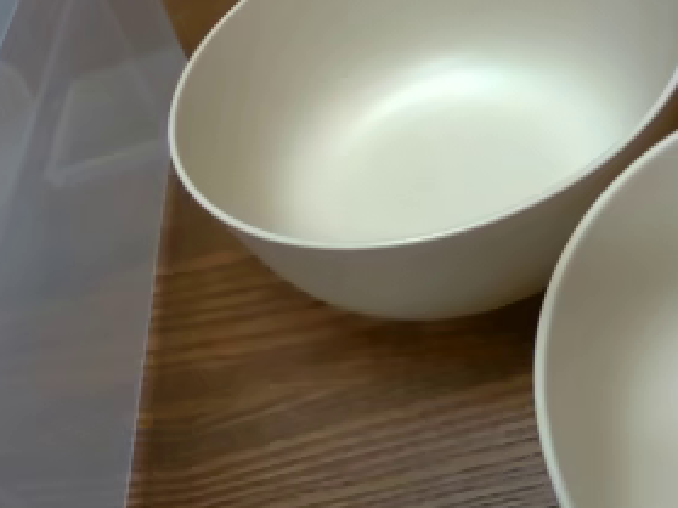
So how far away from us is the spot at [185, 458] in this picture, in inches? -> 10.0 in
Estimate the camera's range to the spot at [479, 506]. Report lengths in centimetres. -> 21.5 cm
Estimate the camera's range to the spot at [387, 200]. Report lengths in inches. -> 11.7 in
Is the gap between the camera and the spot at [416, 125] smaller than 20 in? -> Yes
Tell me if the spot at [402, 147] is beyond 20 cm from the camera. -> Yes
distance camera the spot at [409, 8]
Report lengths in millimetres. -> 319 mm
